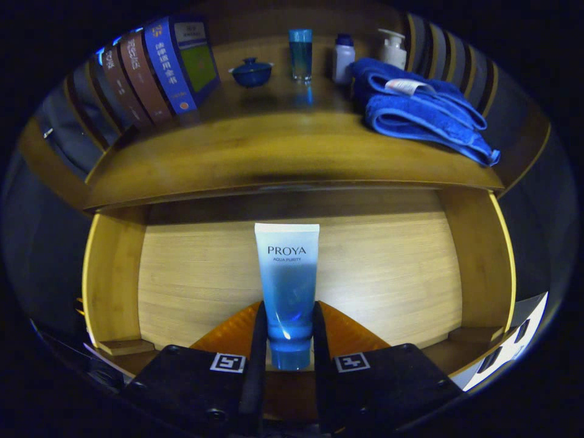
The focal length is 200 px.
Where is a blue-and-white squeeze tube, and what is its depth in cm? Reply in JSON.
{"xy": [287, 286], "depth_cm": 11.8}
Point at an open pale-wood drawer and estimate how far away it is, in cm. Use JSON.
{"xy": [190, 274], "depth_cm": 22.5}
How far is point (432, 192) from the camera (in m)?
0.259
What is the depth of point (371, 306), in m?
0.199
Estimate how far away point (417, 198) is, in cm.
25.5
